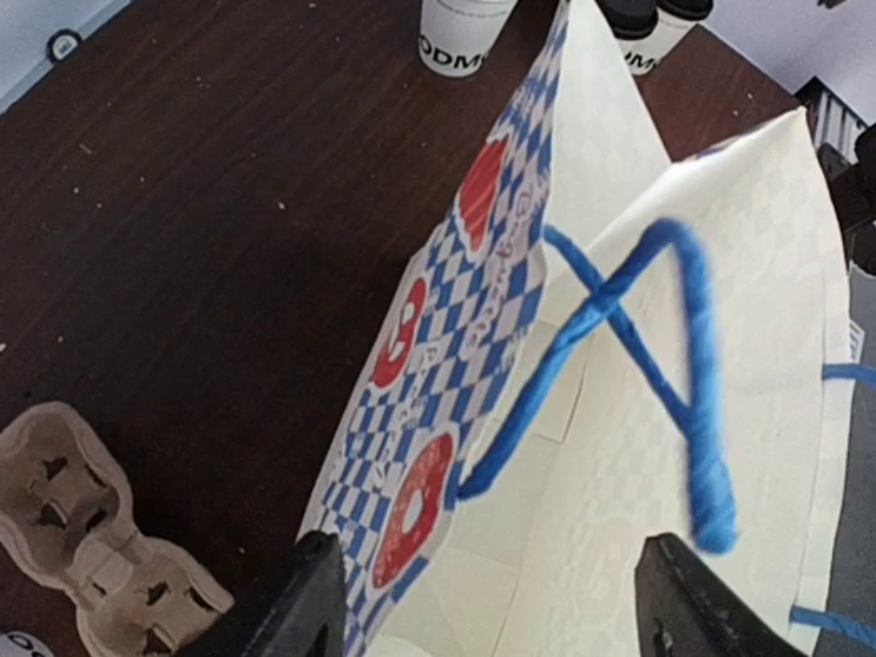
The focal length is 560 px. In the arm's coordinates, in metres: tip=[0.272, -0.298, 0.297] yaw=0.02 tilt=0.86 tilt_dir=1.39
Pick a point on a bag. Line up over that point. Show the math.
Bag: at (769, 259)
Going straight down, the gripper lands at: (390, 519)
Gap right in the picture ~ 0.117 m
Gap up in the picture ~ 0.095 m
Picture right, in the arm's axes = (cos(yaw), sin(yaw)) = (cos(0.02), sin(0.02)) = (1.000, 0.020)
Picture up, in the arm's axes = (-sin(yaw), cos(yaw)) = (-0.020, 1.000)
Move = gap right * picture right + gap up * picture up = 0.117 * (1.000, 0.020) + 0.095 * (-0.020, 1.000) = (0.115, 0.097) m
New position = tip + move = (0.272, -0.298) + (0.115, 0.097) = (0.387, -0.201) m
Length of the move = sqrt(0.115**2 + 0.097**2) = 0.150 m
Lined up before the move (within 0.02 m)? 0.150 >= 0.02, so no
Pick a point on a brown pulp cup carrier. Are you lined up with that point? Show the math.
Brown pulp cup carrier: at (54, 488)
Going straight down, the gripper lands at: (390, 519)
Gap right in the picture ~ -0.241 m
Gap up in the picture ~ -0.011 m (as if seen from straight overhead; perspective puts the point's pixel above the landing spot)
Picture right, in the arm's axes = (cos(yaw), sin(yaw)) = (cos(0.02), sin(0.02)) = (1.000, 0.020)
Picture up, in the arm's axes = (-sin(yaw), cos(yaw)) = (-0.020, 1.000)
Move = gap right * picture right + gap up * picture up = -0.241 * (1.000, 0.020) + (-0.011) * (-0.020, 1.000) = (-0.241, -0.016) m
New position = tip + move = (0.272, -0.298) + (-0.241, -0.016) = (0.031, -0.314) m
Length of the move = sqrt((-0.241)**2 + (-0.016)**2) = 0.242 m
Lined up (within 0.02 m)? 0.242 >= 0.02, so no
